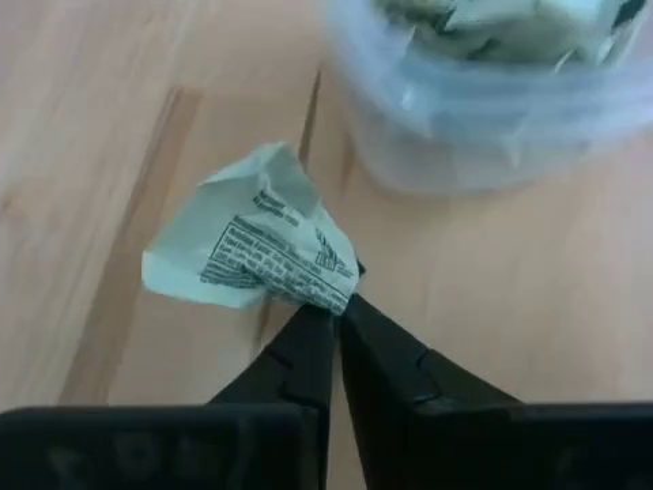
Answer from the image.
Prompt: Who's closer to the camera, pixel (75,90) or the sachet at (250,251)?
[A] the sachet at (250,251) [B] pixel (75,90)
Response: A

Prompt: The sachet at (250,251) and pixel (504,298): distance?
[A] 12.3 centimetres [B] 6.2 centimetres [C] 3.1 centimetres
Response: B

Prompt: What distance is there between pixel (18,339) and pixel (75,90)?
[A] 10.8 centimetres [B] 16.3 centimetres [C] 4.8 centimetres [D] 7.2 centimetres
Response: D

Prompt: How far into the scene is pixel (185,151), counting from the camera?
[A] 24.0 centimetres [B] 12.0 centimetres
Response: B

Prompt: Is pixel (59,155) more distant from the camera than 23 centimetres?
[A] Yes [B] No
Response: B

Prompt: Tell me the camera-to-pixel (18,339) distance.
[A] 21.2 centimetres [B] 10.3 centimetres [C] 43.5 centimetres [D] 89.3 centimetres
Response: B

